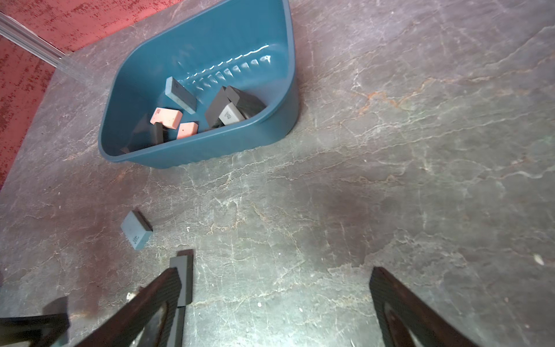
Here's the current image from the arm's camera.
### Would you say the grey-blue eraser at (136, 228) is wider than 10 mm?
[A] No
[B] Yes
B

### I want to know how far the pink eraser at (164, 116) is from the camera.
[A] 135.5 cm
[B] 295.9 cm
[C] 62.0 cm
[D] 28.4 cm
D

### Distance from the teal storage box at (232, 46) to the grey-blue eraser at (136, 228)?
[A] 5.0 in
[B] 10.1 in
B

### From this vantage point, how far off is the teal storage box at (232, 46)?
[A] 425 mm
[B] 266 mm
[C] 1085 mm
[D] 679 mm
B

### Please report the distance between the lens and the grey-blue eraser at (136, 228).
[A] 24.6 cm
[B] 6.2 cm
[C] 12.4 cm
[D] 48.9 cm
A

